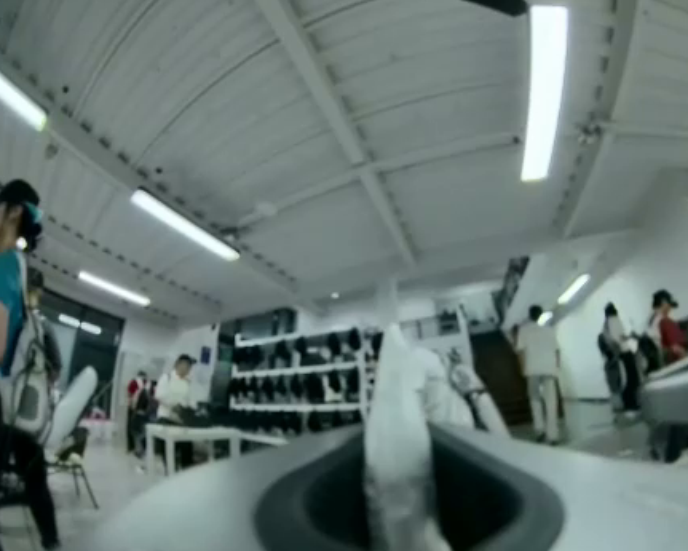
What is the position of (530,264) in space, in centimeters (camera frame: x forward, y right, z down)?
(346.6, 328.5, -28.6)

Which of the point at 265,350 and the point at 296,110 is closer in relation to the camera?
the point at 296,110

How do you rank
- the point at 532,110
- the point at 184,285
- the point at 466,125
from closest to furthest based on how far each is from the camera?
the point at 532,110
the point at 466,125
the point at 184,285

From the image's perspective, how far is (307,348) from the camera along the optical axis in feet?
8.856

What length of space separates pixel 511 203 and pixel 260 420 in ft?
12.457

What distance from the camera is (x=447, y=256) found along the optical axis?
9.400 ft

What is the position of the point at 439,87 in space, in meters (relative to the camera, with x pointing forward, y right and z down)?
(1.343, 0.569, -1.305)

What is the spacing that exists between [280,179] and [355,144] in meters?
0.835

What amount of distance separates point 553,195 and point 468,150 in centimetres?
122.3

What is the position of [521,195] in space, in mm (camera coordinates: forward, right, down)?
(2042, 1797, -906)

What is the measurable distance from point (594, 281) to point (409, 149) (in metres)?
4.283

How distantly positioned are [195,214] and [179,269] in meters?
1.373

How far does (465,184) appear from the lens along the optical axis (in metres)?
2.046

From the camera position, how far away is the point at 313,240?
294.9 cm

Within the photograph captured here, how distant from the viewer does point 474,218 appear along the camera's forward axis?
2.430 meters

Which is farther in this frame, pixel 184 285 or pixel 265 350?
pixel 184 285

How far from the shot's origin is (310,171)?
2074 millimetres

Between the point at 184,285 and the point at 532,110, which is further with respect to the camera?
the point at 184,285

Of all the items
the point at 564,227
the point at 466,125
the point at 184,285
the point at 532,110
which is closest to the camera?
the point at 532,110

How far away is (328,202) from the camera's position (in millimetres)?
2397

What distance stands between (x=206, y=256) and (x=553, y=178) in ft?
13.706

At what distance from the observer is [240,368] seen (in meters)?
3.037

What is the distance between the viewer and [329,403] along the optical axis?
2.359 metres
